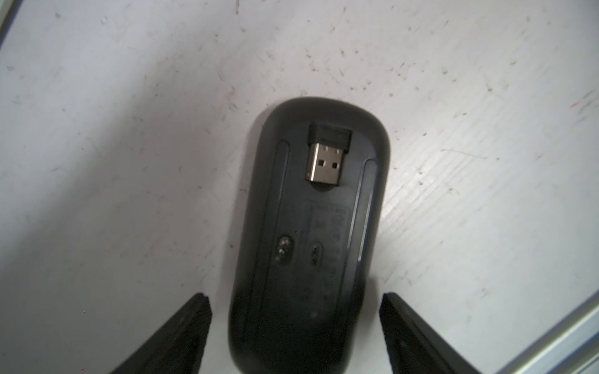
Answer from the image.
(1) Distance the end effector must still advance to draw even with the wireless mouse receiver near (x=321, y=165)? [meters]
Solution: approx. 0.009 meters
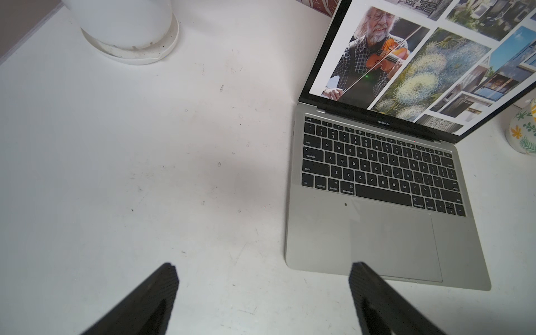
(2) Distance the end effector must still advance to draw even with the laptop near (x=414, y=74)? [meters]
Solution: approx. 0.209 meters
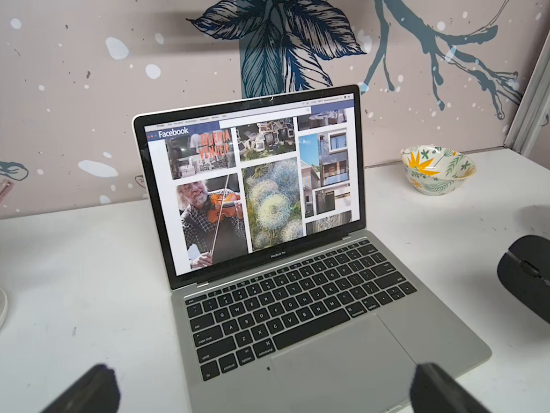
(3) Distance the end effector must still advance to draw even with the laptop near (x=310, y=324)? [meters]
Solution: approx. 0.203 meters
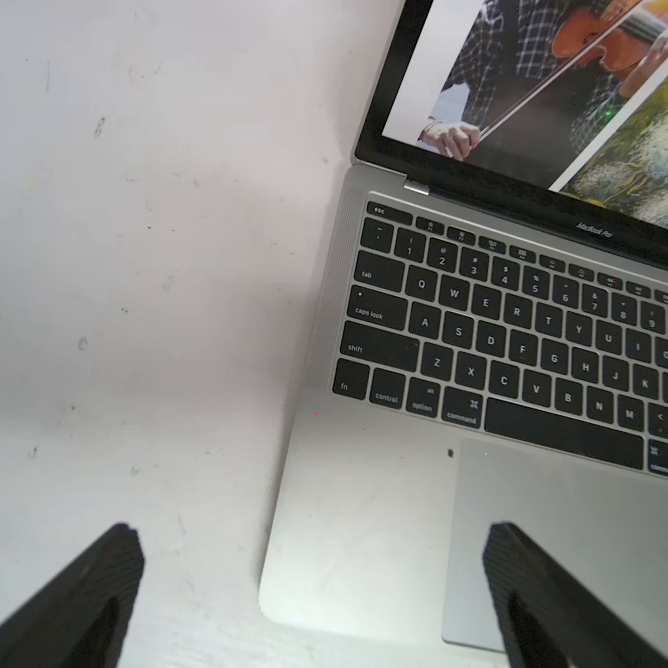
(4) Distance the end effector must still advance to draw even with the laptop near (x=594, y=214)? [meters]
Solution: approx. 0.163 meters
